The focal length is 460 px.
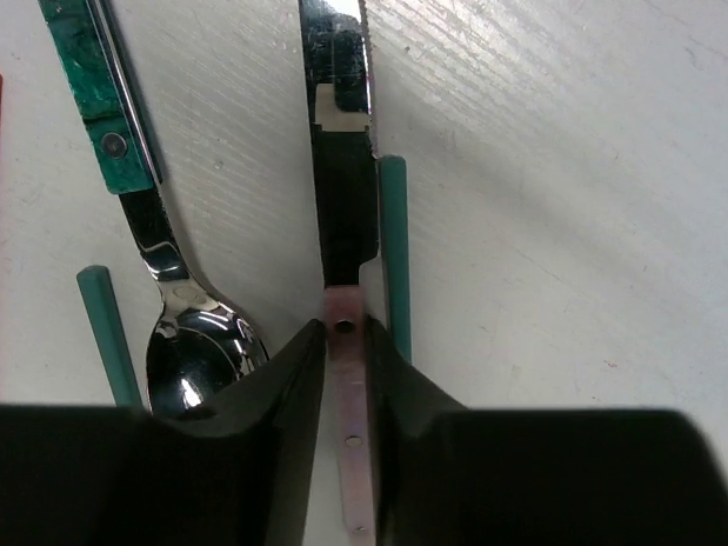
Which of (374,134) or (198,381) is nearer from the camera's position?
(374,134)

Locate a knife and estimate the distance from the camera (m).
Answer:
(341,119), 0.119 m

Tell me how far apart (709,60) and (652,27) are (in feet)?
0.061

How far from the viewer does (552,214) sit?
0.135 metres

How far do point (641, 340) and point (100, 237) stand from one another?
0.175 m

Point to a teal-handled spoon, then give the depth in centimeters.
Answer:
(133, 191), 12.0 centimeters

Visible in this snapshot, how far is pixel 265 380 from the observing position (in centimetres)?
9.3

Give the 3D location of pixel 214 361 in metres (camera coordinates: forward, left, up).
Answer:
(0.143, 0.047, -0.028)

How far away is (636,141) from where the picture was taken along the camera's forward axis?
0.417ft

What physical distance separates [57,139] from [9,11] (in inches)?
1.19

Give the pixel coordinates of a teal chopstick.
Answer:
[392,259]

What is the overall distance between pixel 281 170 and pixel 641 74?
0.099 m

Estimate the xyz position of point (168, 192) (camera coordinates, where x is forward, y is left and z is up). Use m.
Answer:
(0.131, 0.056, 0.023)

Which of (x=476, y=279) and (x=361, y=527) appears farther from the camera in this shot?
(x=361, y=527)

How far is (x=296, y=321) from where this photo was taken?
148mm

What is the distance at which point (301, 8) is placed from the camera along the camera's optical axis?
109mm

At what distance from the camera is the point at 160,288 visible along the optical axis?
13.7cm

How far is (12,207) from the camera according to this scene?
0.132 metres

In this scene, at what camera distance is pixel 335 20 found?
11.0 centimetres

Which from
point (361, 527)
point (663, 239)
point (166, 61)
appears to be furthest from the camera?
point (361, 527)
